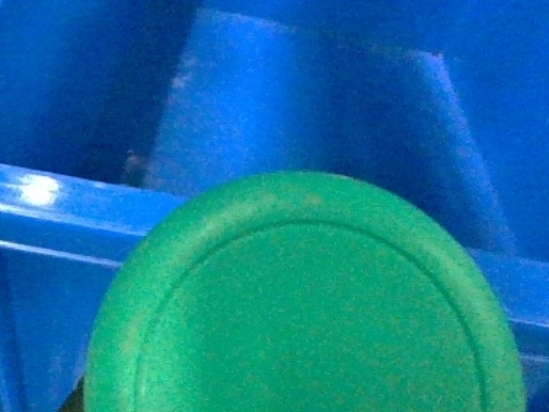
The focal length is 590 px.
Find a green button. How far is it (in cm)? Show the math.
Pixel: (305, 344)
Endpoints: (92, 334), (513, 334)
Size in pixels = 513 - 92 = 421 px
Actual size ≈ 5.0 cm
Distance = focal length · actual size / size in pixels = 590 · 5.0 / 421 = 7.0 cm
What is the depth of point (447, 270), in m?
0.066
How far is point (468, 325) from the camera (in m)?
0.066
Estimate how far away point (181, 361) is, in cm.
6.6
